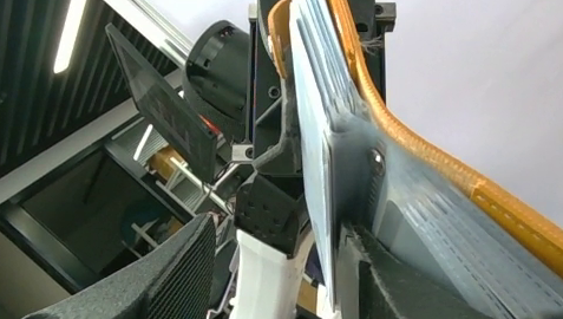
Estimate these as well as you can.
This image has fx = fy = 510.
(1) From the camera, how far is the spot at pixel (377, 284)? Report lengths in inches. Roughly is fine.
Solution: Looks like 4 in.
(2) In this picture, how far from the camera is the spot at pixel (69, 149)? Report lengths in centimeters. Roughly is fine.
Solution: It's about 445 cm away.
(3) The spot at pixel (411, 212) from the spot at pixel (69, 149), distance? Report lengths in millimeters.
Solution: That's roughly 4715 mm.
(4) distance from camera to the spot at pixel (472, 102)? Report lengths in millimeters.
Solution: That's 625 mm.
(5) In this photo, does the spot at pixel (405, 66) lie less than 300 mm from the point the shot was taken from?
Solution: No.
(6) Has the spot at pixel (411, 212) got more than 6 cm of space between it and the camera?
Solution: Yes.
